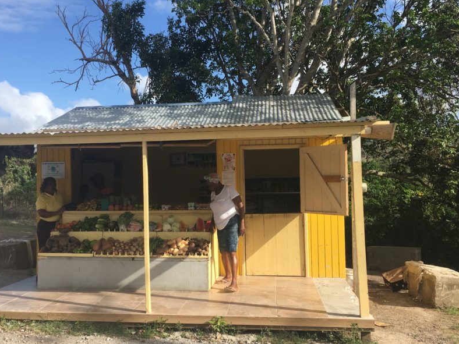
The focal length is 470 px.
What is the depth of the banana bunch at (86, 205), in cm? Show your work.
Endpoints: (77, 205), (97, 205)
Actual span ≈ 35.9 cm
Span in the image = 97 - 77 = 20 px
Distance = focal length · actual span / span in the image = 470 · 35.9 / 20 = 843.6 cm
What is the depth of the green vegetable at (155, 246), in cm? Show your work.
Endpoints: (156, 236), (156, 254)
Actual span ≈ 28.0 cm
Span in the image = 254 - 236 = 18 px
Distance = focal length · actual span / span in the image = 470 · 28.0 / 18 = 731.1 cm
